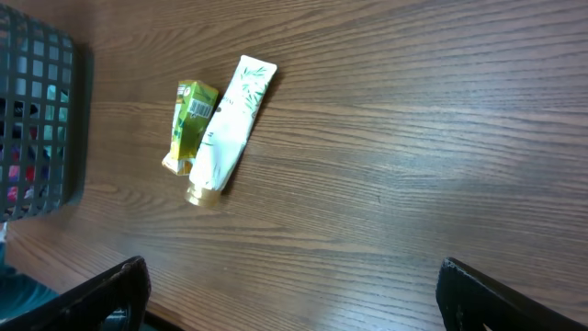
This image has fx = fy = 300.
Q: left/right distance from the fingertips to the green packet at pixel (x=197, y=96)
(a) left: 13.2cm
(b) right: 13.2cm
A: a
Q: Tool tip moves 10cm along its heading. Still short of the green packet at pixel (x=197, y=96) afterwards?
(a) Yes
(b) No
A: a
